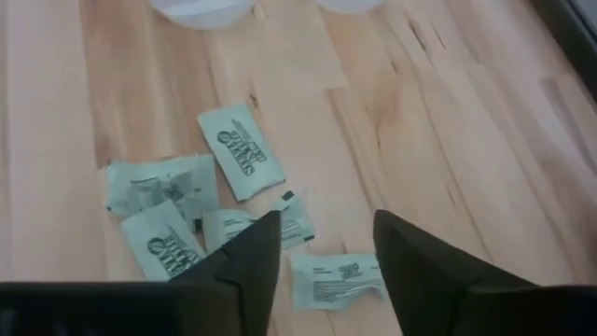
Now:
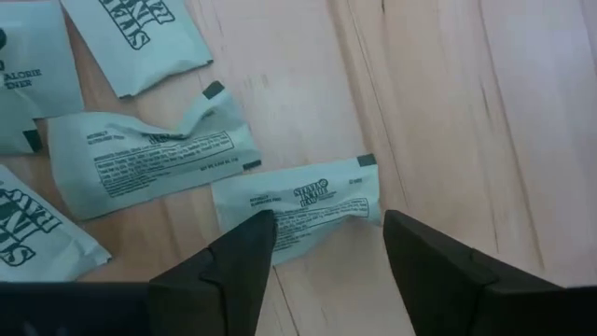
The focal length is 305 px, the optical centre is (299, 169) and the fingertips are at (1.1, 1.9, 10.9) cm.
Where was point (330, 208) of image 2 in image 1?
[360, 282]
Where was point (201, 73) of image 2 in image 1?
[280, 185]
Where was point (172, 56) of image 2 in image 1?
[265, 178]
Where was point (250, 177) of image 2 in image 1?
[313, 257]
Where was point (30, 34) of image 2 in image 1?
[197, 170]
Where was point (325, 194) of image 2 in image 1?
[356, 273]
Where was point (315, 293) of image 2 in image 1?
[351, 330]
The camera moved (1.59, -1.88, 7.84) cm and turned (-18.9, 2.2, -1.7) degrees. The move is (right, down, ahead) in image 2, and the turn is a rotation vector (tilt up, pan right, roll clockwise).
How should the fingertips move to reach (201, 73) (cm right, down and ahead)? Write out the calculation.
In image 1: (280, 185)
Lens distortion: small
With the camera's turn undone = (280, 185) rotated by (18.9, -2.2, 1.7) degrees = (268, 81)
Shift in x = 268 - 201 = 67 px
Pixels from centre = 268 - 299 = -31 px
Depth = (focal length × move right - pixels from centre × move ahead) / shift = (305 × 1.59 - (-31) × 7.84) / 67 = (484.95 - (-243.04)) / 67 = 727.99 / 67 = 10.9 cm
Right of the camera = (x - centre x) × depth / focal length = (201 - 299) × 10.9 / 305 = -3.5 cm
Down from the camera = (y - centre y) × depth / focal length = (73 - 169) × 10.9 / 305 = -3.4 cm
Offset = (right, down, depth) - fingertips = (-3.5, -3.4, 10.9) - (1.1, 1.9, 10.9) = (-4.6, -5.3, 0.0) cm
Between the fingers? no
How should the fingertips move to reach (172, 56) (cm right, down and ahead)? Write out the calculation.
In image 1: (265, 178)
Lens distortion: small
With the camera's turn undone = (265, 178) rotated by (18.9, -2.2, 1.7) degrees = (252, 73)
Shift in x = 252 - 172 = 80 px
Pixels from centre = 252 - 299 = -47 px
Depth = (focal length × move right - pixels from centre × move ahead) / shift = (305 × 1.59 - (-47) × 7.84) / 80 = (484.95 - (-368.48)) / 80 = 853.43 / 80 = 10.7 cm
Right of the camera = (x - centre x) × depth / focal length = (172 - 299) × 10.7 / 305 = -4.5 cm
Down from the camera = (y - centre y) × depth / focal length = (56 - 169) × 10.7 / 305 = -4.0 cm
Offset = (right, down, depth) - fingertips = (-4.5, -4.0, 10.7) - (1.1, 1.9, 10.9) = (-5.6, -5.9, -0.2) cm
Between the fingers? no
